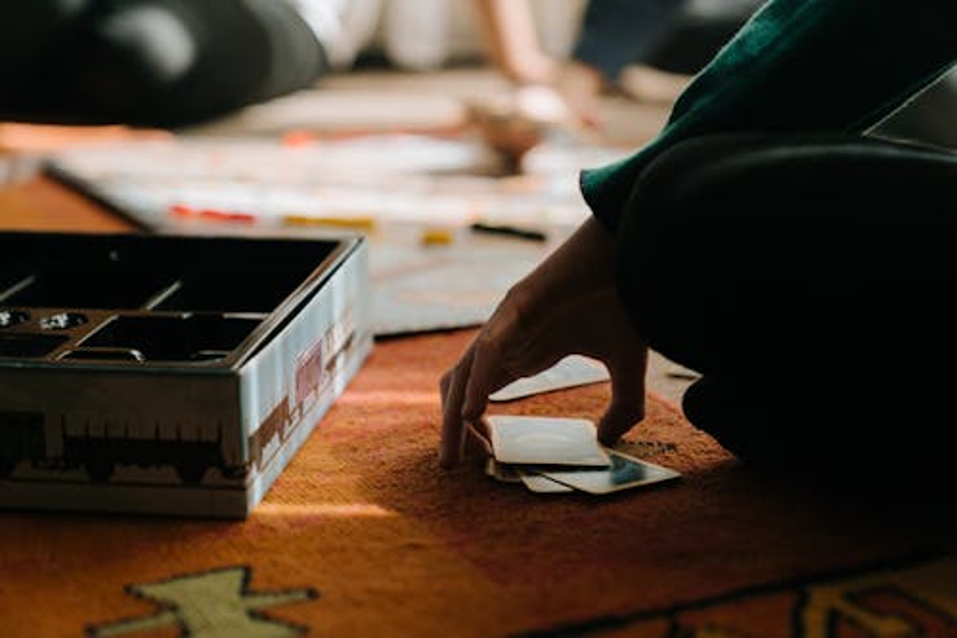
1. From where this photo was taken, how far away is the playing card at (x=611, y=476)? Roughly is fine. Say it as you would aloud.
one thousand forty-two millimetres
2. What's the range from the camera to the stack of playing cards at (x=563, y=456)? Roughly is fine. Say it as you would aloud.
one thousand sixty-three millimetres
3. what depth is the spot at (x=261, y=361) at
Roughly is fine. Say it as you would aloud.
nine hundred ninety-two millimetres
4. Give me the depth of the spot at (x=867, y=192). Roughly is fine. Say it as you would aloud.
nine hundred nine millimetres
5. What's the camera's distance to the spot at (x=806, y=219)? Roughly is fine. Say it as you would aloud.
nine hundred eleven millimetres
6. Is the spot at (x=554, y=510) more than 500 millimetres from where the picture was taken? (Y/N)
Y
